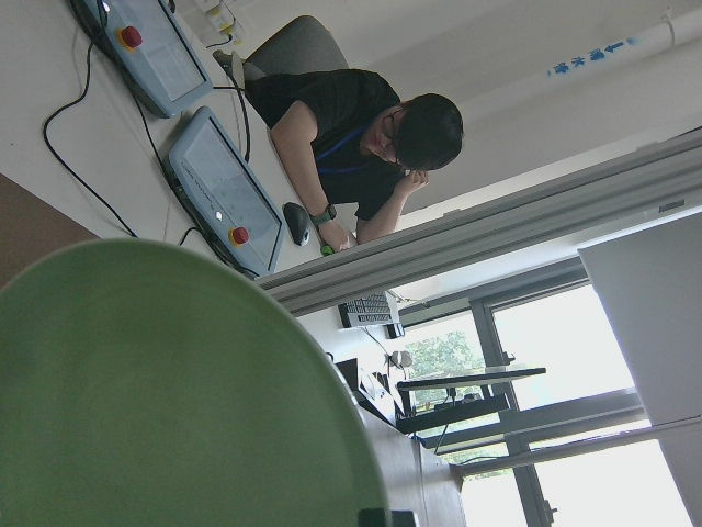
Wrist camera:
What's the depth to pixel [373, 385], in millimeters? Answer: Roughly 1217 millimeters.
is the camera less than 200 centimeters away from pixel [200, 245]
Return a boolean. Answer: True
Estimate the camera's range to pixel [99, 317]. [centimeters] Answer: It's roughly 21.5 centimeters from the lens.
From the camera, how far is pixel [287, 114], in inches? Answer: 50.6 inches, roughly.
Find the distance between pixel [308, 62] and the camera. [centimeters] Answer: About 166.6 centimeters.
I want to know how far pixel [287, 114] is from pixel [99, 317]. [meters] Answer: Straight line: 1.143 meters.
